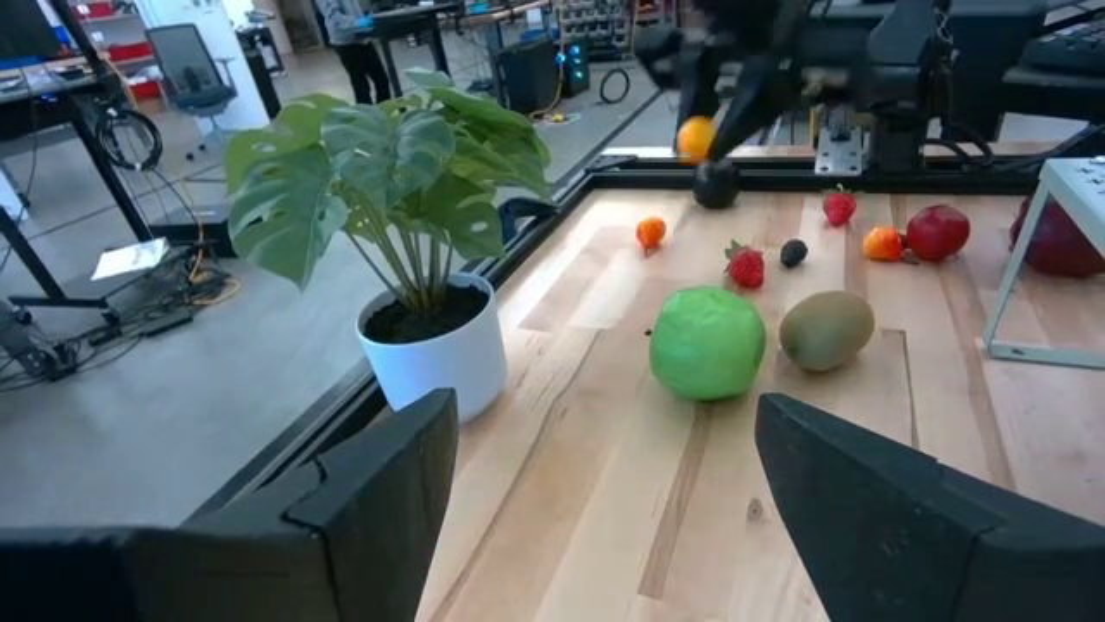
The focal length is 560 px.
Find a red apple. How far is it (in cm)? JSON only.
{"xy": [938, 230], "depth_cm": 48.4}
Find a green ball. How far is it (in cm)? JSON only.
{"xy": [708, 330], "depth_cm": 35.2}
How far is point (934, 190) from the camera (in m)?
0.617
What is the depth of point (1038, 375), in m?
0.366
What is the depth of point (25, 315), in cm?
255.0
